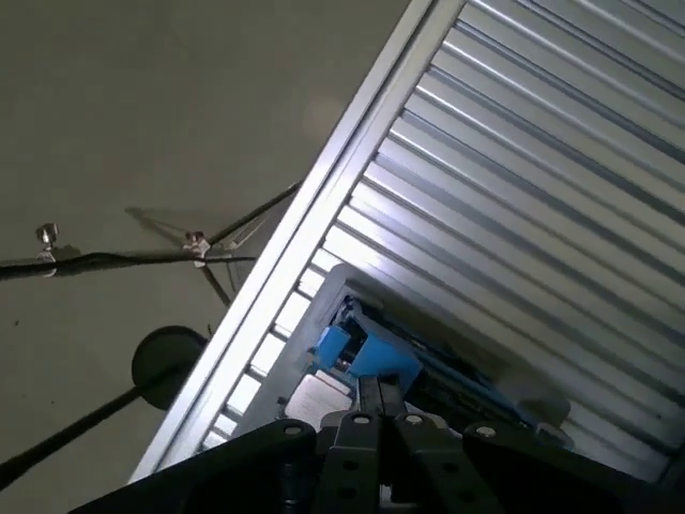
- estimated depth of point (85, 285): 115.7 centimetres
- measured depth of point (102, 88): 119.2 centimetres
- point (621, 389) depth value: 33.2 centimetres
